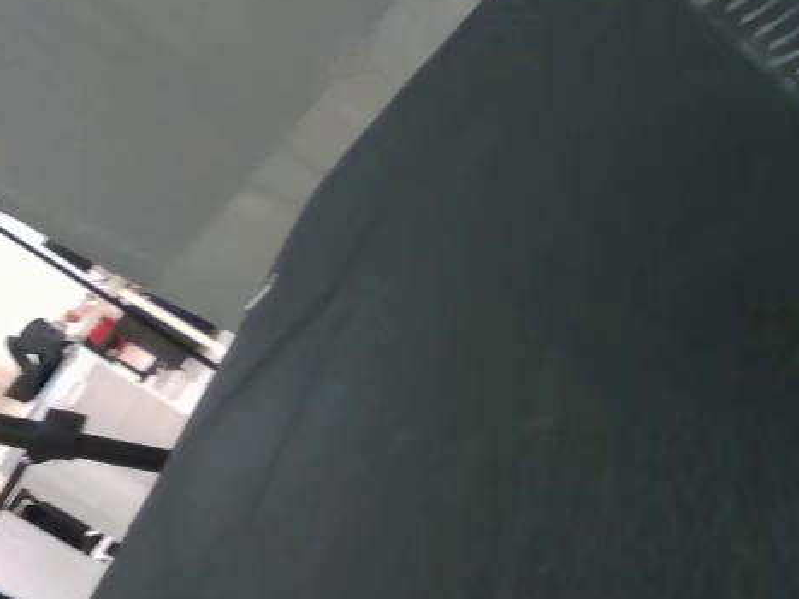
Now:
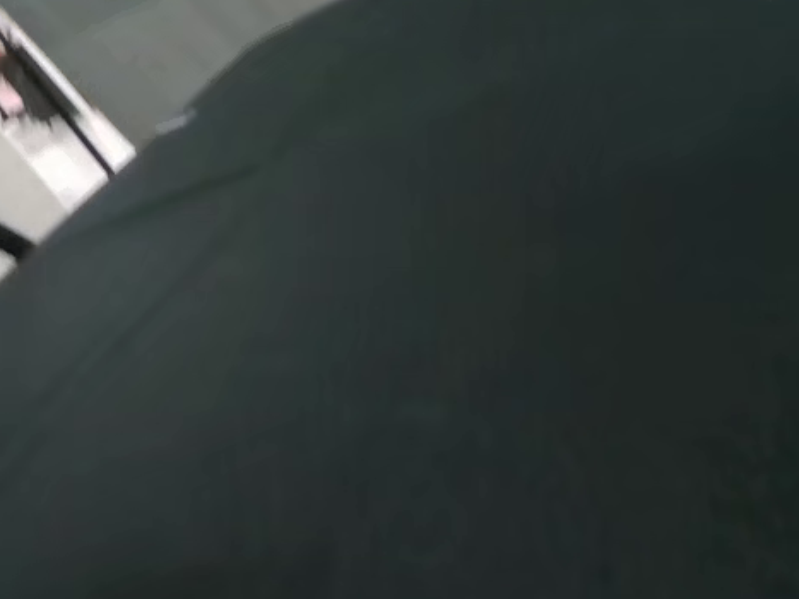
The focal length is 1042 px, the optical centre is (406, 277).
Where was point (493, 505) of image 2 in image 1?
[626, 474]
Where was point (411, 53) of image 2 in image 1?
[441, 133]
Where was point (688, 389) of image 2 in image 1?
[780, 277]
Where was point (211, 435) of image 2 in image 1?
[351, 537]
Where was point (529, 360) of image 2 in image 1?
[620, 327]
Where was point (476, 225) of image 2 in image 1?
[536, 238]
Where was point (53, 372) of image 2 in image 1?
[206, 548]
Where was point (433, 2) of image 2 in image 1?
[448, 84]
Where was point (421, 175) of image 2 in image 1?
[477, 224]
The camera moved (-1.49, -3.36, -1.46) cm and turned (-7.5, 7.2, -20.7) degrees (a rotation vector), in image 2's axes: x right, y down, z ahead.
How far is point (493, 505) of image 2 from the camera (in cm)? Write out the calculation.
In image 1: (626, 474)
Lens distortion: small
With the camera's turn undone = (626, 474) rotated by (7.5, -7.2, 20.7) degrees = (435, 376)
Shift in y = 376 - 505 = -129 px
Pixels from centre = 376 - 277 = 99 px
Depth = (focal length * move down - pixels from centre * move ahead) / shift = (1042 * (-3.36) - 99 * (-1.46)) / (-129) = (-3501.12 - (-144.54)) / (-129) = -3356.58 / (-129) = 26.0 cm
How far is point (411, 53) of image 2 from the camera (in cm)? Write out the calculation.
In image 1: (441, 133)
Lens distortion: small
With the camera's turn undone = (441, 133) rotated by (7.5, -7.2, 20.7) degrees = (387, -8)
Shift in y = -8 - 53 = -61 px
Pixels from centre = -8 - 277 = -285 px
Depth = (focal length * move down - pixels from centre * move ahead) / shift = (1042 * (-3.36) - (-285) * (-1.46)) / (-61) = (-3501.12 - 416.1) / (-61) = -3917.22 / (-61) = 64.2 cm
